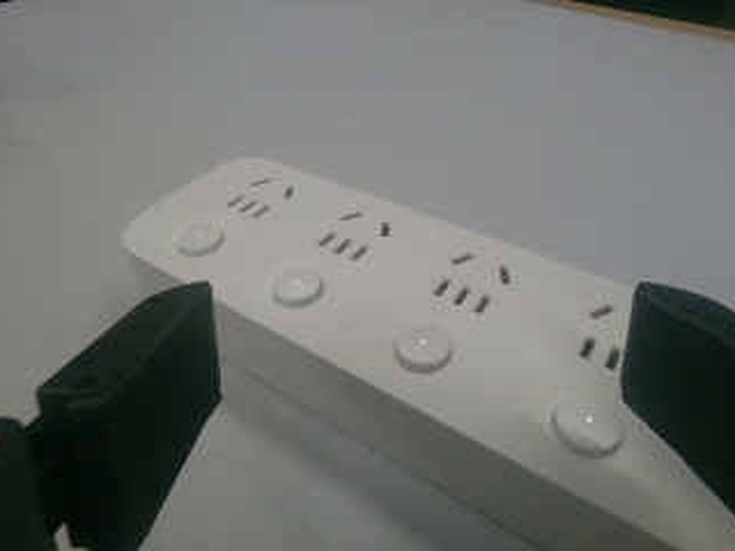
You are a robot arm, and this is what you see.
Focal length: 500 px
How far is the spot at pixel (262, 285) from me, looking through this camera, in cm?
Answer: 14.9
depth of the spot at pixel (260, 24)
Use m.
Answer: 0.434
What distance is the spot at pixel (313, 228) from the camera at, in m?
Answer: 0.169
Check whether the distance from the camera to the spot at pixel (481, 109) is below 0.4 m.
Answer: Yes.
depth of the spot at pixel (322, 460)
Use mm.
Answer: 142
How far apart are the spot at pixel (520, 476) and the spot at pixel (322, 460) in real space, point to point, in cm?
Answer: 5.7
